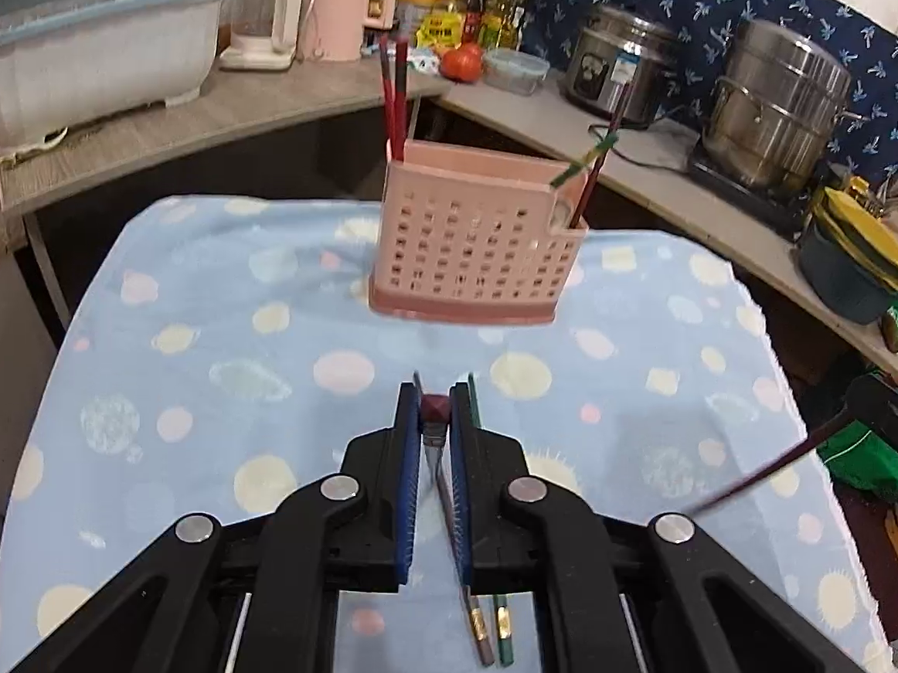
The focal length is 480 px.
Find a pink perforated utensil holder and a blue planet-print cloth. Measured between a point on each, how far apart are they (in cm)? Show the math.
Pink perforated utensil holder: at (470, 243), depth ≈ 39.9 cm
Blue planet-print cloth: at (225, 355), depth ≈ 36.5 cm
Difference across the image ≈ 22.4 cm
Depth difference = 39.9 - 36.5 = 3.4 cm
Distance = √(difference across the image² + depth difference²) = √(22.4² + 3.4²) = 22.7 cm
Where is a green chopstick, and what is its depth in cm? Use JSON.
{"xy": [500, 616], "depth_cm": 23.9}
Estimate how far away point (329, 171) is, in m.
1.179
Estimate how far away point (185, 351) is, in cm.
36.0
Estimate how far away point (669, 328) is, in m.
0.475
